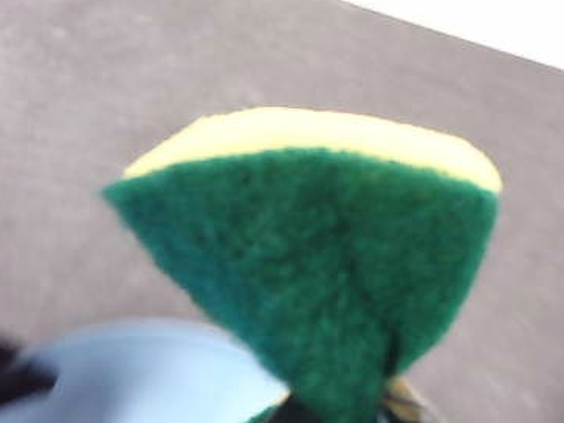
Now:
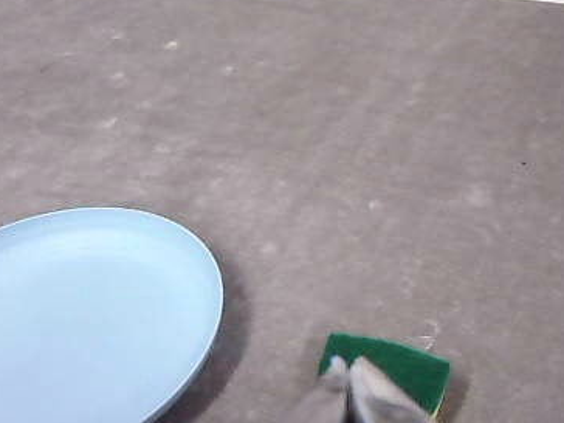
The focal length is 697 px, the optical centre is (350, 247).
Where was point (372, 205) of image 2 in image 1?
[529, 405]
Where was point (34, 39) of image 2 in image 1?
[166, 88]
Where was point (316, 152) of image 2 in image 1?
[466, 310]
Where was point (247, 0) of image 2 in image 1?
[397, 67]
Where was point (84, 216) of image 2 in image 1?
[207, 375]
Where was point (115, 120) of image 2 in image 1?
hidden
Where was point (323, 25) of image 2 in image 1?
[480, 118]
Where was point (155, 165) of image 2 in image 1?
hidden
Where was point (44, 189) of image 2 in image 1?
[163, 309]
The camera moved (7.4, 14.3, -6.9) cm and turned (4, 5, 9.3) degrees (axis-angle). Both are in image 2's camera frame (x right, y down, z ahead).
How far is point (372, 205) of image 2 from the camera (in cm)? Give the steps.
In image 1: (529, 405)
Lens distortion: small
With the camera's turn undone = (529, 405) rotated by (-4, -5, -9.3) degrees = (495, 427)
Shift in y = 427 − 205 = 222 px
Pixels from centre = 427 − 247 = 180 px
Depth = (focal length × move down − pixels from centre × move ahead) ÷ shift = (697 × 14.3 − 180 × (-6.9)) ÷ 222 = (9967.1 − (-1242)) ÷ 222 = 11209.1 ÷ 222 = 50.5 cm
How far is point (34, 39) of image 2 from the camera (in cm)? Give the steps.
In image 1: (166, 88)
Lens distortion: small
With the camera's turn undone = (166, 88) rotated by (-4, -5, -9.3) degrees = (82, 172)
Shift in y = 172 − 39 = 133 px
Pixels from centre = 172 − 247 = -75 px
Depth = (focal length × move down − pixels from centre × move ahead) ÷ shift = (697 × 14.3 − (-75) × (-6.9)) ÷ 133 = (9967.1 − 517.5) ÷ 133 = 9449.6 ÷ 133 = 71.0 cm
